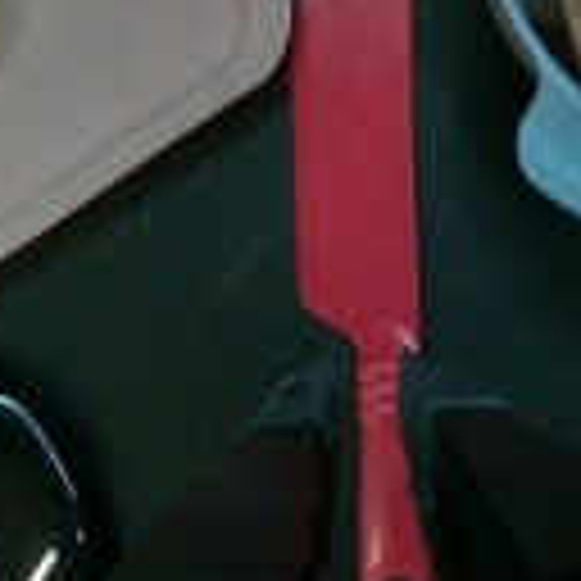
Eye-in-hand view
Q1. Camera distance of the slim red plastic toy knife at [356, 233], in metres? If it isn't there, say "not visible".
A1. approximately 0.240 meters

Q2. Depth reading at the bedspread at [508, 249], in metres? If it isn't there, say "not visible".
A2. not visible

Q3. Estimate depth: the surface at [251, 34]. (Unit: metres)
A3. approximately 0.239 meters

Q4. The surface at [15, 15] — depth, in metres?
A4. approximately 0.255 meters

